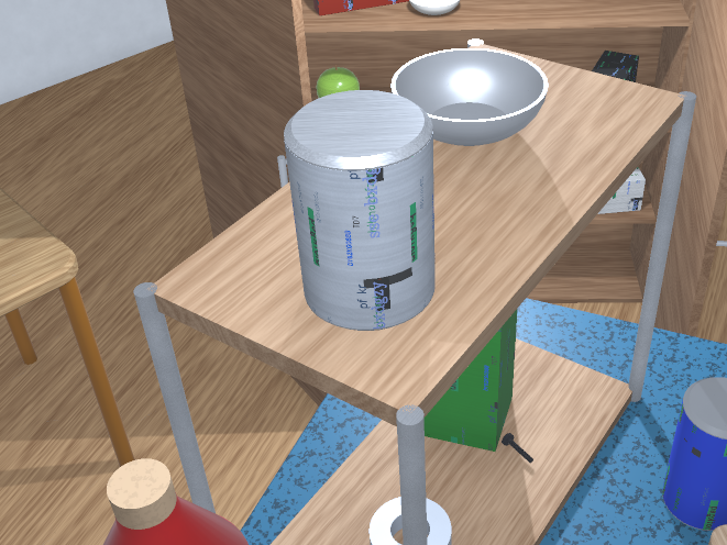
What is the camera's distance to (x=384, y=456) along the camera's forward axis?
83.5cm

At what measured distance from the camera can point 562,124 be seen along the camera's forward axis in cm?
66.4

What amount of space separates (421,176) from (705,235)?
974mm

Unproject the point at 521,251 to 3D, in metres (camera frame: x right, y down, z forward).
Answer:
(0.094, -0.013, 0.552)

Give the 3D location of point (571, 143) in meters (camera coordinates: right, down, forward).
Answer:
(0.145, -0.090, 0.643)

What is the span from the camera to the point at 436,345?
1.619 feet

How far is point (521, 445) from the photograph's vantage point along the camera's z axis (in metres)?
0.835

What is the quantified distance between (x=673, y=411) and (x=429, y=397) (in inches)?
19.10

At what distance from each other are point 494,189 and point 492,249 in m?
0.065

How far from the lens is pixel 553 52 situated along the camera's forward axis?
1.784 meters

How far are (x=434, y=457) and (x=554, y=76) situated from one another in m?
0.347

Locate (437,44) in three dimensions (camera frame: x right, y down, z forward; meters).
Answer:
(0.142, -0.439, 1.790)

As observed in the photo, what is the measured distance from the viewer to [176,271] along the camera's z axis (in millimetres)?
556

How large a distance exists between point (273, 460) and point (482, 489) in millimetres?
925

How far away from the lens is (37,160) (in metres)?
2.526

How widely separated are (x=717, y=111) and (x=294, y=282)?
0.945 meters

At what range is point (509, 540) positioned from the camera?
0.759 m

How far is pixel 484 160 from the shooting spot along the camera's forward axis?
63.2cm
